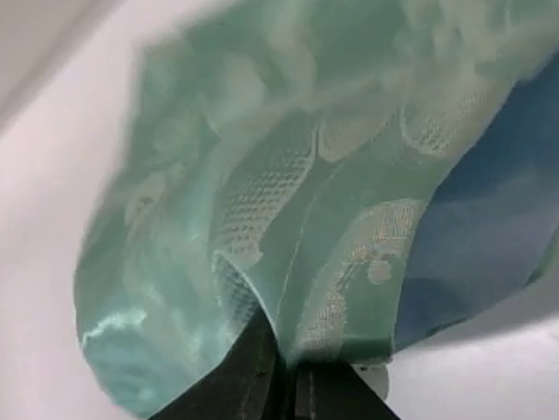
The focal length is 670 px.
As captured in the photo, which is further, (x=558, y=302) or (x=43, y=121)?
(x=43, y=121)

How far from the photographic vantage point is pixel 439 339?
35.4 cm

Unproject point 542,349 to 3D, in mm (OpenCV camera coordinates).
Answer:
(129, 68, 314)

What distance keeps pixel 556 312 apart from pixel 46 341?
524mm

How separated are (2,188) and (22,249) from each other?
77mm

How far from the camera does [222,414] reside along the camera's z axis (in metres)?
0.086

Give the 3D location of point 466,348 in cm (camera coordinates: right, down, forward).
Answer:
(9.9, 7.3, 34.3)

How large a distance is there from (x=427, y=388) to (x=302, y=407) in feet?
0.957

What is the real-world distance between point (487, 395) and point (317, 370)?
0.263 m

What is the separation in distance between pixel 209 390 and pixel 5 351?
0.727m

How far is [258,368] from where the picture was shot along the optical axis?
10.3cm

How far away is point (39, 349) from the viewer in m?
0.685

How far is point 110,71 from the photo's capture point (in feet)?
1.889

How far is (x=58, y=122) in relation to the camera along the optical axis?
643 mm

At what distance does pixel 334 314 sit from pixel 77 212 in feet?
1.792

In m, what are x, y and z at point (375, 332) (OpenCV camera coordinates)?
(0.016, 0.021, 0.113)

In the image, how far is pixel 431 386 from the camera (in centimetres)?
35.8

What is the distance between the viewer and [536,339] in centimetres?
31.7

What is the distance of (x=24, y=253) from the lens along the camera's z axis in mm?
703
